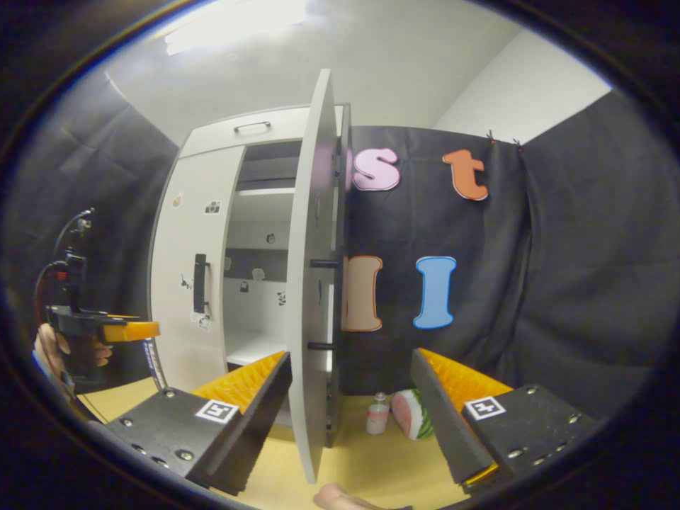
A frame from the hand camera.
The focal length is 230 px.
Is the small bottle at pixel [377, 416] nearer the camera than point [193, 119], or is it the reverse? The small bottle at pixel [377, 416] is closer.
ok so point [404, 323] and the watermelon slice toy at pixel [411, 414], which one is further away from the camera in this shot The farther one is point [404, 323].
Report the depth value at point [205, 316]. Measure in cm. The depth is 44.9 cm.
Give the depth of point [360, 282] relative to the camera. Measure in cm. Estimated at 80.3 cm.
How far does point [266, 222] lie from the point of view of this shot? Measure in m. Around 0.777 m.
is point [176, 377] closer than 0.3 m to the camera No
